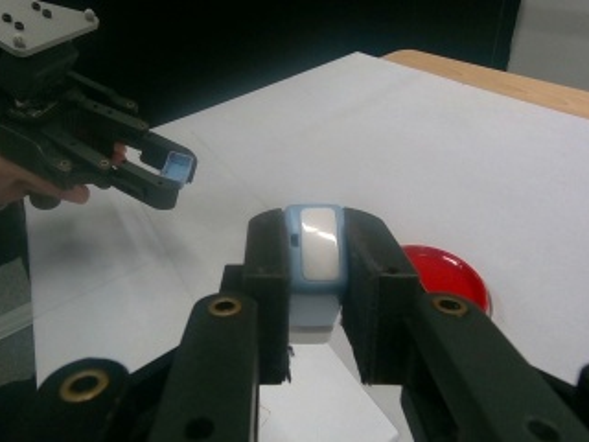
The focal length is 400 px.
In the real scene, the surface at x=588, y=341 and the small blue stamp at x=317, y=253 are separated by 20.5 cm, point to point.
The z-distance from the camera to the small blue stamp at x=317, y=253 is 9.2 cm.
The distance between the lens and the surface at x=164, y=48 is 74.4 cm.
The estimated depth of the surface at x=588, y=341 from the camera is 21.9 cm.
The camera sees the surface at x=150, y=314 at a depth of 27.4 cm.
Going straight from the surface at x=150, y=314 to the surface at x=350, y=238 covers 22.4 cm.
